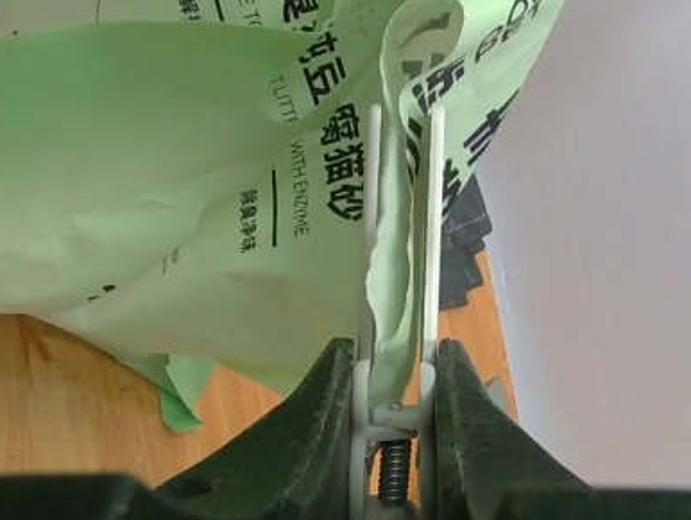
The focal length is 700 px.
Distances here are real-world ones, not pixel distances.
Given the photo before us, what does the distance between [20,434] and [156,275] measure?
0.130m

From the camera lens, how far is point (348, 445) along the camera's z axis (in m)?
0.103

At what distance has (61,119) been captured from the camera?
0.163m

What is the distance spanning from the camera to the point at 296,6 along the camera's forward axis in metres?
0.157

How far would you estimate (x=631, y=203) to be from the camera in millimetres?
648

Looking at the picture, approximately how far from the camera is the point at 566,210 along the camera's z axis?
681 mm

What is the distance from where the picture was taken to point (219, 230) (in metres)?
0.172

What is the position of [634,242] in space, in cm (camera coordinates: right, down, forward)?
(28.0, -1.7, 64.8)

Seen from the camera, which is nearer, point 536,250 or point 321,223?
point 321,223

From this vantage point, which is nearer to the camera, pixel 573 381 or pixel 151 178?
pixel 151 178

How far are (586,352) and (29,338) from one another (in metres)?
0.542

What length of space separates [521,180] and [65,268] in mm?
590

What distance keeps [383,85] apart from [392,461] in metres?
0.071

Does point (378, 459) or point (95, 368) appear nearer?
point (378, 459)

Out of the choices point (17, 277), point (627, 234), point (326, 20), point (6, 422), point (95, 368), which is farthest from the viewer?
point (627, 234)

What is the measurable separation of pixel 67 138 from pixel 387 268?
0.081 metres

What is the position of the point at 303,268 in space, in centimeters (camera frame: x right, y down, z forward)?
(-0.9, 0.2, 16.2)

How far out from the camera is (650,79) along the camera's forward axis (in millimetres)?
631

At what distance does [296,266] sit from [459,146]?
0.047 meters

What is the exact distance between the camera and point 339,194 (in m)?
0.159

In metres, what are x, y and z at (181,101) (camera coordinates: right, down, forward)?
(-0.036, -0.036, 0.162)

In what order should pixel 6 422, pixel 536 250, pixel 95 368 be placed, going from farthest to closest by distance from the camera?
1. pixel 536 250
2. pixel 95 368
3. pixel 6 422

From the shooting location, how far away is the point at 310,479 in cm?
7.8
